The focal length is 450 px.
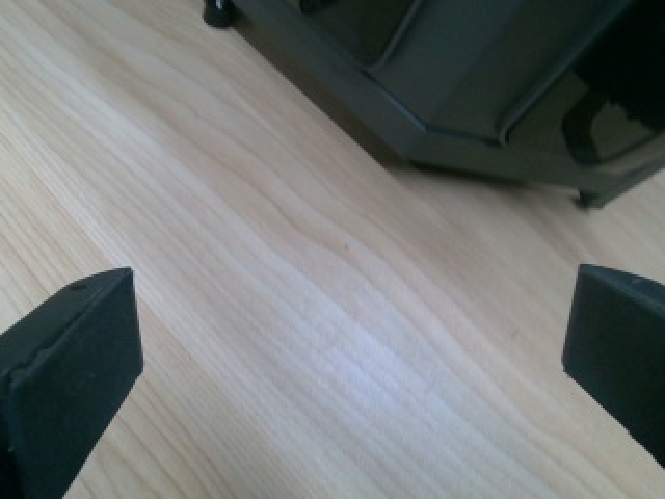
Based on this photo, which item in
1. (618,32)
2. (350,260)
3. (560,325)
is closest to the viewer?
(618,32)

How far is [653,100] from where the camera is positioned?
17.2cm

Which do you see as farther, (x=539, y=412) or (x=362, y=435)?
(x=539, y=412)

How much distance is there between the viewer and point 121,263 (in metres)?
0.164

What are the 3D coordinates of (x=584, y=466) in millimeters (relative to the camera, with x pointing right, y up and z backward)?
(107, -92, -197)

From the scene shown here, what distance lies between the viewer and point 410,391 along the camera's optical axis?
183mm

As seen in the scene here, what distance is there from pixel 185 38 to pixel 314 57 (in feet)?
0.229

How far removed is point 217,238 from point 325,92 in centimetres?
10.7

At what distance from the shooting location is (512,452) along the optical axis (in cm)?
18.7

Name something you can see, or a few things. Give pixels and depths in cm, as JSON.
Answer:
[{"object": "rack", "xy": [449, 94], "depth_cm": 18.0}]

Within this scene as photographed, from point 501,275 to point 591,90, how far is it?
0.090 meters

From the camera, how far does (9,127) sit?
0.171 m

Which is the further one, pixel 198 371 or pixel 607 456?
pixel 607 456

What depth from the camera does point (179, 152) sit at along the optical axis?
0.194m

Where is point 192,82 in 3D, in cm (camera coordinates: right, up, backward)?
(-6.7, 8.0, -21.2)

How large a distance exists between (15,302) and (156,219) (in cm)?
5.6

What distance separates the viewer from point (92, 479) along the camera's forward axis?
133 mm

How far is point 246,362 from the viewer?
165 millimetres
